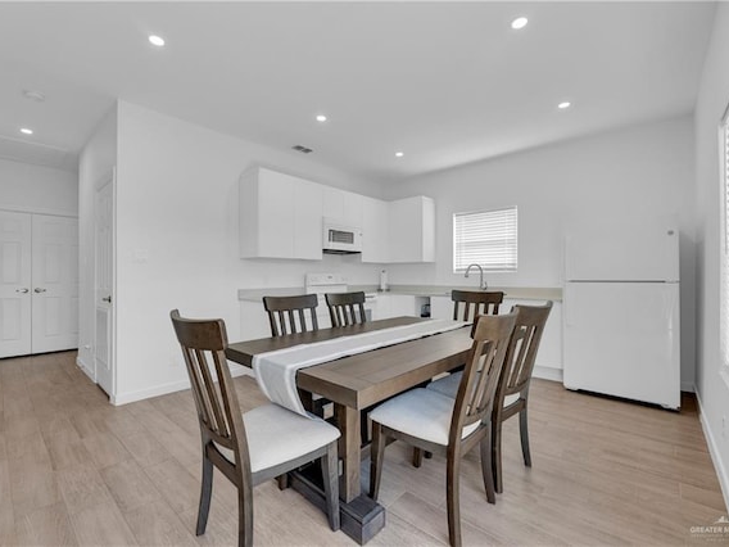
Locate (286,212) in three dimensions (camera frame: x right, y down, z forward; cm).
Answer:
(-86, -67, 391)

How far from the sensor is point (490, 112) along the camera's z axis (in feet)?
10.6

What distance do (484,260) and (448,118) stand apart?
78.8 inches

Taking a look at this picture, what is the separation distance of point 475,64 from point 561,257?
2.16 m

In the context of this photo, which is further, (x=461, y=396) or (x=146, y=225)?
(x=146, y=225)

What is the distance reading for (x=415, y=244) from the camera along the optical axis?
5.00 metres

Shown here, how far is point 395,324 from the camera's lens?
269 centimetres

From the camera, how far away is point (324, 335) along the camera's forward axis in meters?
2.23

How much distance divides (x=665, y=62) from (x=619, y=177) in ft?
4.72

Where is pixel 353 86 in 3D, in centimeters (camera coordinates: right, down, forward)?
(-9, -146, 281)

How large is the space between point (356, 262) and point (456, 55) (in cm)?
321

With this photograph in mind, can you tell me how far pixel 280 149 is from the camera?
4.21 metres

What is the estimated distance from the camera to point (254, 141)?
3.96 m

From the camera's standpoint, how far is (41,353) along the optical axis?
4848 mm

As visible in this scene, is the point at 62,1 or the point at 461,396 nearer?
the point at 461,396

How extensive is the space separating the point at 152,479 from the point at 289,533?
924 mm

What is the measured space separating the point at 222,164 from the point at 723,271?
403cm

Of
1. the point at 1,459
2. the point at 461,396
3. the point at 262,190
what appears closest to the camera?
the point at 461,396

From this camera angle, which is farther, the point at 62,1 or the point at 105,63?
the point at 105,63

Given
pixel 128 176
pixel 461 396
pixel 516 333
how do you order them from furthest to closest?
pixel 128 176 → pixel 516 333 → pixel 461 396

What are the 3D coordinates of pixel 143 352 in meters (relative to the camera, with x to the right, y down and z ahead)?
(-1.97, 0.70, 3.13)

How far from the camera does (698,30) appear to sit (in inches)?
87.0

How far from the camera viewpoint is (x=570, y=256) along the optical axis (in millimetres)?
3424
